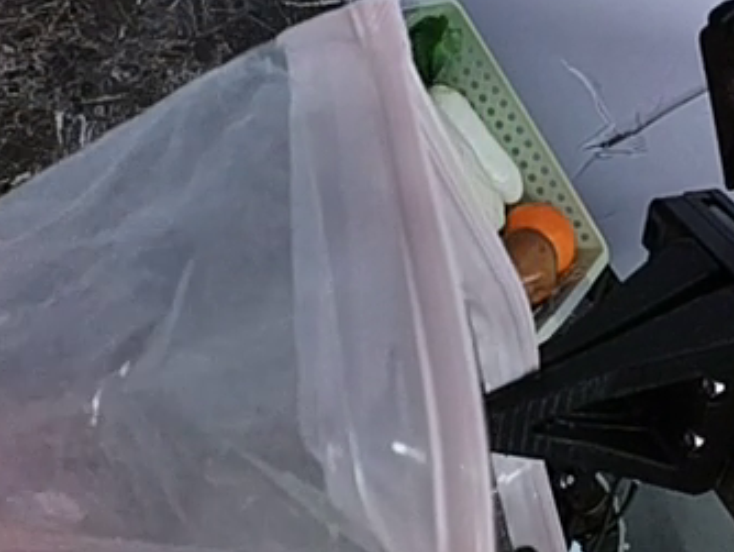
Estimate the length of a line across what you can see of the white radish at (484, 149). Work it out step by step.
Real size ≈ 12.4 cm
Edge pixels: (441, 86), (519, 198)
Size in the image = √((519 − 441)² + (198 − 86)²) = 136 px
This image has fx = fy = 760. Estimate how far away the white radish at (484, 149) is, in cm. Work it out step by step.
Distance from the camera = focal length × real size / size in the image = 760 × 12.4 / 136 = 69.3 cm
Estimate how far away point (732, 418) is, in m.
0.20
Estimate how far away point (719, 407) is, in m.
0.19
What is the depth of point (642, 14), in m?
0.73
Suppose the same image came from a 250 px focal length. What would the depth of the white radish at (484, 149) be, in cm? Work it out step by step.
Distance from the camera = focal length × real size / size in the image = 250 × 12.4 / 136 = 22.8 cm
